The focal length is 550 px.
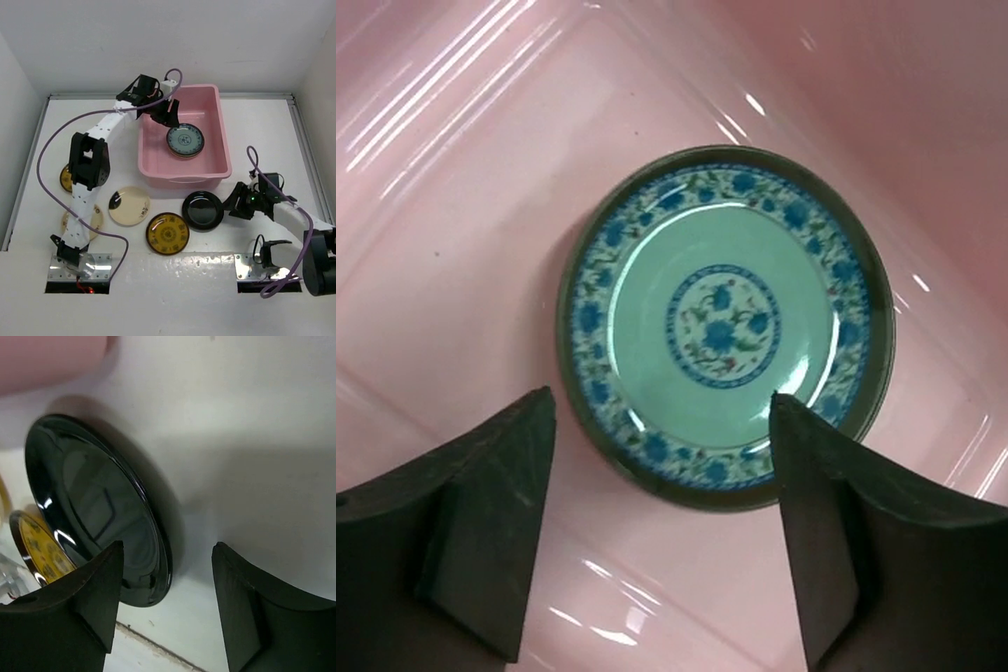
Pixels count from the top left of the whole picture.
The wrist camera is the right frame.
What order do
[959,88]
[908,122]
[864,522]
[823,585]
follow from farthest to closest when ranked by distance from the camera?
[908,122] > [959,88] > [823,585] > [864,522]

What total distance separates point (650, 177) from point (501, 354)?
9.9 cm

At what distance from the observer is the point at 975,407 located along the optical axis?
0.309 metres

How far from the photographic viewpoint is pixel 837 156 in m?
0.270

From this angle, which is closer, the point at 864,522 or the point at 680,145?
the point at 864,522

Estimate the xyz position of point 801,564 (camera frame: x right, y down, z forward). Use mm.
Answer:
(27, 47, 111)

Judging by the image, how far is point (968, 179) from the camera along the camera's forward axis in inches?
9.39

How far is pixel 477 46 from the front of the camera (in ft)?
0.758

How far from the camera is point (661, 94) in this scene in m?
0.254

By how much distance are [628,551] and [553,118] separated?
0.200 meters

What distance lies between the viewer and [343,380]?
0.734 ft

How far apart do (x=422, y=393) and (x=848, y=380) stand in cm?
18.6

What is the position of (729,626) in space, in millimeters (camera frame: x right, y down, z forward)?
(29, 146, 273)

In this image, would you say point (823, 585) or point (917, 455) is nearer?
point (823, 585)

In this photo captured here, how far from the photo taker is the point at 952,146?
0.757 ft

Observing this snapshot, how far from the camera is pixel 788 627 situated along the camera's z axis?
0.281 metres

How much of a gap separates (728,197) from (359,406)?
0.175 metres
